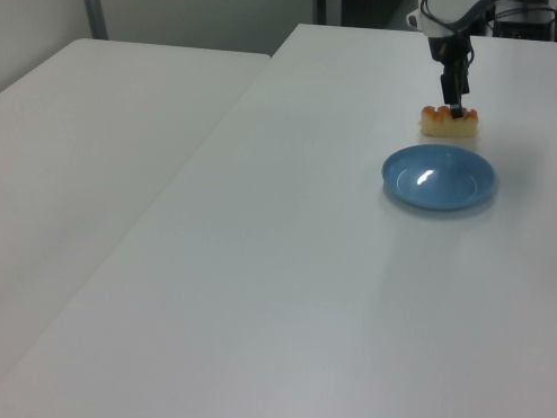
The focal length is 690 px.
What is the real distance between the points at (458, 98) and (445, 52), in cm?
8.9
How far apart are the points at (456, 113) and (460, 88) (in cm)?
4.9
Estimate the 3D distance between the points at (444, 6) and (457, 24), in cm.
4.0
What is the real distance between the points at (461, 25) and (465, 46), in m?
0.158
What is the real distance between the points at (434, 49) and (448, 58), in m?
0.031
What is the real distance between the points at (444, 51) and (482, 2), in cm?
20.4
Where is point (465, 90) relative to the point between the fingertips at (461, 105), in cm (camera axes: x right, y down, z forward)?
1.4, -3.4, 2.5
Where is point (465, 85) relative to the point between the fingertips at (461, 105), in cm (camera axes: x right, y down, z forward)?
1.2, -4.4, 1.7
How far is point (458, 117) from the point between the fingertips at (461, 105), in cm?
4.9
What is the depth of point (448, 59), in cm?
129.1
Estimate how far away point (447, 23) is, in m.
1.134
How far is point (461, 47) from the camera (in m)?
1.280
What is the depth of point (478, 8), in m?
1.094
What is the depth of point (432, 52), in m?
1.309
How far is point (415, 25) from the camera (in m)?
1.323
